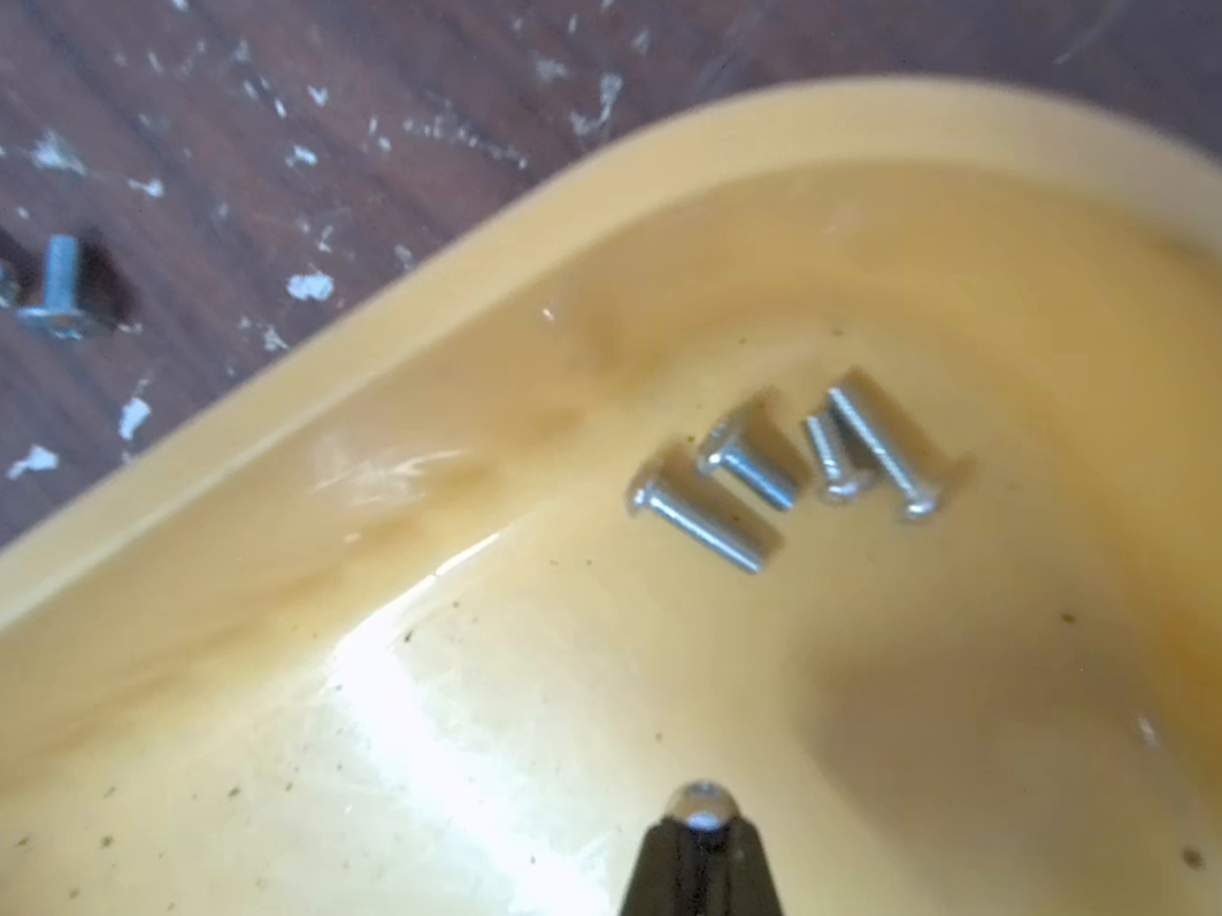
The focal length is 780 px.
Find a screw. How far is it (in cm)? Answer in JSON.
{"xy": [847, 394], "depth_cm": 12.1}
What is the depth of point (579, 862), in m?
0.129
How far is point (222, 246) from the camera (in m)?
0.130
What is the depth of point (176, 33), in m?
0.129
